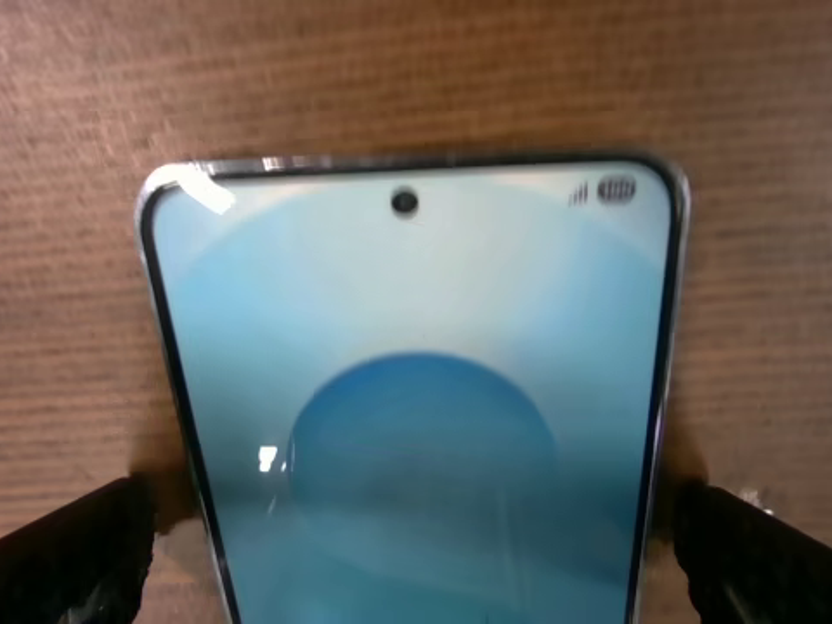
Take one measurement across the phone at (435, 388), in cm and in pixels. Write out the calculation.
Real size ≈ 7.7 cm
Opposite edges: (174, 388), (664, 388)
Apparent size = 664 - 174 = 490 px
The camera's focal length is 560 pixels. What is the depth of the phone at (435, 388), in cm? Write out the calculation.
Depth = focal length × real size / apparent size = 560 × 7.7 / 490 = 8.8 cm
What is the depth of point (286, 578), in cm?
10.0
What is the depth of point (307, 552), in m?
0.098
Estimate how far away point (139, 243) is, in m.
0.081
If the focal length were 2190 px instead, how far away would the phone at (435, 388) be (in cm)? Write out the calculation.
Depth = focal length × real size / apparent size = 2190 × 7.7 / 490 = 34.4 cm
